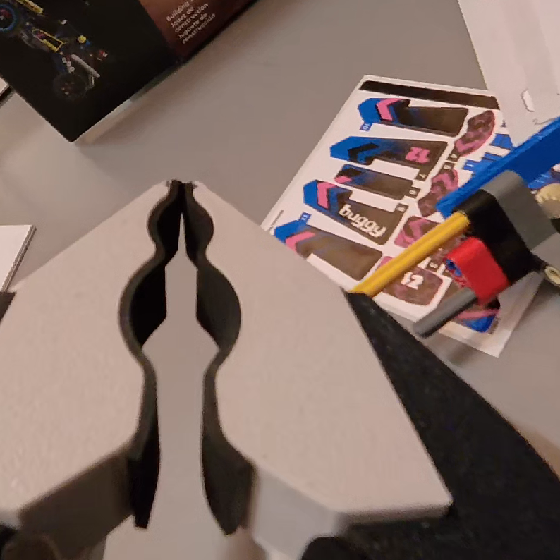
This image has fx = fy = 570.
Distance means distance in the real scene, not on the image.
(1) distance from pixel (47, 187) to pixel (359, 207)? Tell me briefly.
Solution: Straight-line distance, pixel (47, 187) to pixel (359, 207): 0.16 m.
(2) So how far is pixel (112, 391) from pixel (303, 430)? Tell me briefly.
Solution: The distance of pixel (112, 391) from pixel (303, 430) is about 0.03 m.
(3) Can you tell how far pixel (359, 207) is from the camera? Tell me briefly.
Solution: Measured from the camera, pixel (359, 207) is 0.19 m away.
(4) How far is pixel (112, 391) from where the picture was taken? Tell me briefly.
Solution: Measured from the camera, pixel (112, 391) is 0.08 m away.
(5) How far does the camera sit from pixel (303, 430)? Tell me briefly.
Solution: Pixel (303, 430) is at a depth of 0.08 m.
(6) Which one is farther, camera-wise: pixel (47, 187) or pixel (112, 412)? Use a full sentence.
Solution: In terms of distance to the camera, between pixel (47, 187) and pixel (112, 412) the larger belongs to pixel (47, 187).
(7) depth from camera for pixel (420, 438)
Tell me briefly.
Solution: The camera is separated from pixel (420, 438) by 0.08 m.
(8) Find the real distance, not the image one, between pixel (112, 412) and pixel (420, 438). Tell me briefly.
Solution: The distance separating pixel (112, 412) and pixel (420, 438) is roughly 0.04 m.
